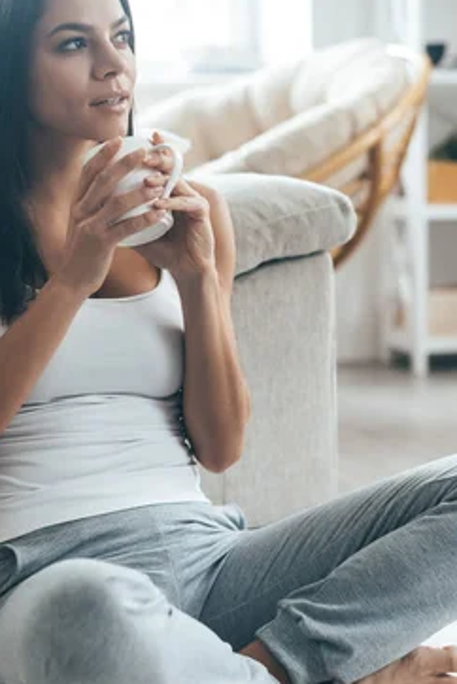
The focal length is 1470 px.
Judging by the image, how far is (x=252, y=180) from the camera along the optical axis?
84.1 inches

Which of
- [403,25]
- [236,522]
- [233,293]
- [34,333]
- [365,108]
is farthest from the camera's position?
[403,25]

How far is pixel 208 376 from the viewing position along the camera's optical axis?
5.03ft

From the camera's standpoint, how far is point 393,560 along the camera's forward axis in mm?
1434

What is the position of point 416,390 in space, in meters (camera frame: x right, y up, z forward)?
(0.50, -0.13, 3.91)

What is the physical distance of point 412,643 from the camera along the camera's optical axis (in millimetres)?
1455

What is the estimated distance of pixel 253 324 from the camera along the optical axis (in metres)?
2.04

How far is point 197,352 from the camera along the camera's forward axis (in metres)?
1.53

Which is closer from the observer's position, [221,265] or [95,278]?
[95,278]

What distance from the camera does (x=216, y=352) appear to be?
153 centimetres

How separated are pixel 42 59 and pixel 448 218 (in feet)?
9.78

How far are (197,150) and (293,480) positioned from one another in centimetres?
144

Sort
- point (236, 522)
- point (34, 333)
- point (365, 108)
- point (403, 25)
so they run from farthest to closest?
point (403, 25) → point (365, 108) → point (236, 522) → point (34, 333)

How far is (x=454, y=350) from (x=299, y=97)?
1.17m

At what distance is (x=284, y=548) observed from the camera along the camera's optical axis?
1.52 m

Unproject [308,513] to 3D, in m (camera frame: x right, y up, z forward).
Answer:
(0.09, -0.18, 1.58)

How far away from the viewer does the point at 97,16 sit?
1.48 metres

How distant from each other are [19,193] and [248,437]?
64cm

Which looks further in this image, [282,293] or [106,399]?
[282,293]

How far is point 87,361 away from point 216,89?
2089 millimetres

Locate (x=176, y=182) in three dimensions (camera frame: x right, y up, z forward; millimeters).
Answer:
(-51, 155, 1428)

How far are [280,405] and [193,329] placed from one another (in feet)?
1.81
